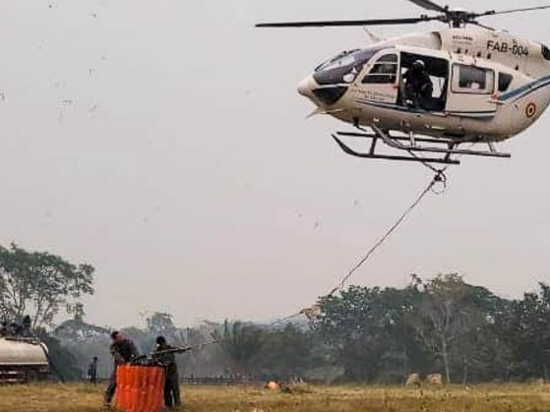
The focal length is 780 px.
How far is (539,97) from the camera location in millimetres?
18390

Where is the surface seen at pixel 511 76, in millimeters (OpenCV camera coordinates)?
(5491, -3019, 17712)

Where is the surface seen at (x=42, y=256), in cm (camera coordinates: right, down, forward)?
(-2294, 493, 7812)

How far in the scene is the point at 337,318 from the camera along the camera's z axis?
7667cm

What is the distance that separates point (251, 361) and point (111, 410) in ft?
174

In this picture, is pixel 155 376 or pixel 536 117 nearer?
pixel 155 376

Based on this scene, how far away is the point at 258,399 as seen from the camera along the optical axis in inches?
813

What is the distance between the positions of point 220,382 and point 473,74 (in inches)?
1425

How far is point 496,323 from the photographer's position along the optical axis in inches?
2293

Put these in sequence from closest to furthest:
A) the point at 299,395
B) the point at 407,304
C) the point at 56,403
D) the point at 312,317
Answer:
the point at 312,317 < the point at 56,403 < the point at 299,395 < the point at 407,304

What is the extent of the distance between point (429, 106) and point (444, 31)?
1.93 m

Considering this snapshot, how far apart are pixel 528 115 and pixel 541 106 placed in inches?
22.7

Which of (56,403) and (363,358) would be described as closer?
(56,403)

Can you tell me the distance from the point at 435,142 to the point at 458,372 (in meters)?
48.6

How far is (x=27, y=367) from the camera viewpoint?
115 ft

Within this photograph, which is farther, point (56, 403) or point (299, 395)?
point (299, 395)

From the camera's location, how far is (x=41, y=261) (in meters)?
77.8

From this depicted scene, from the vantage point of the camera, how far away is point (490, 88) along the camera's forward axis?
1726 centimetres

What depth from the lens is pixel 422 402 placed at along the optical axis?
709 inches

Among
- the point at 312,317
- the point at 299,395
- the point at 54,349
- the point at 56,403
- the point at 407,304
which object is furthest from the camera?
the point at 407,304

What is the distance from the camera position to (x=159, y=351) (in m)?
15.8

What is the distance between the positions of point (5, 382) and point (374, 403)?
20.9 m

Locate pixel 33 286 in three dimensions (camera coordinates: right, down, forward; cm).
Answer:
(-2362, 789, 7761)
